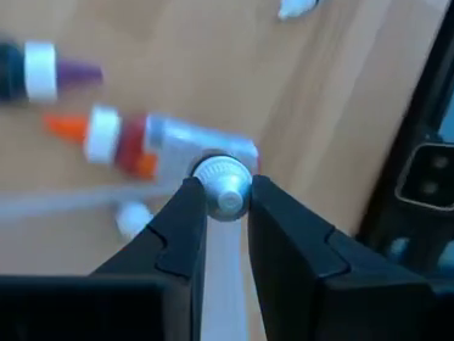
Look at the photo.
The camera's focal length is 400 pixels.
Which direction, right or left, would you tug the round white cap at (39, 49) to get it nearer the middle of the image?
Right.
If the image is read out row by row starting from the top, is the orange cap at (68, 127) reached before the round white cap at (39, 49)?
No.
